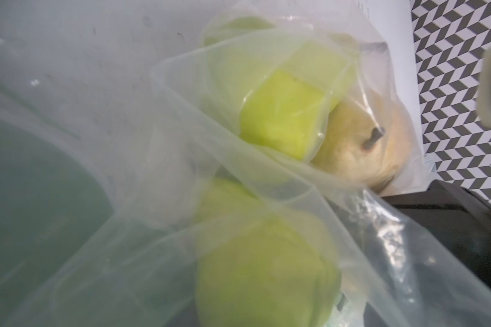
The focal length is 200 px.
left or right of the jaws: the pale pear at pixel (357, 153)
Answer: right
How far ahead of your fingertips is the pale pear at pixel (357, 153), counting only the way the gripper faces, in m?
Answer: about 0.040 meters
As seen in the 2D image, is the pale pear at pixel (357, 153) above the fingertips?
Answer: yes
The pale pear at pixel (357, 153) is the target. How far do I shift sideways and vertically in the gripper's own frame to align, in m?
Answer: right by 0.048 meters, then up by 0.054 meters
